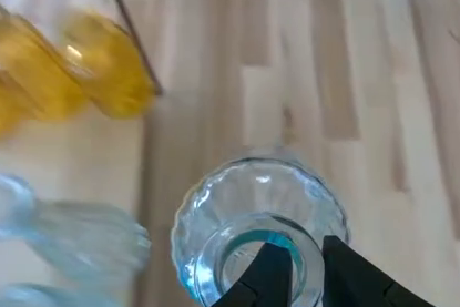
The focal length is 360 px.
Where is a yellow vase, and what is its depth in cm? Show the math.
Position in the image: (11, 43)
Opposite edges: (2, 72), (43, 36)
Size in pixels = sqrt((43 - 2)**2 + (72 - 36)**2) = 55 px
Physical size ~ 4.3 cm
Distance = focal length * physical size / size in pixels = 360 * 4.3 / 55 = 28.1 cm
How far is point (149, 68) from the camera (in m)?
0.431
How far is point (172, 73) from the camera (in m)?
0.431
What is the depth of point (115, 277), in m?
0.294
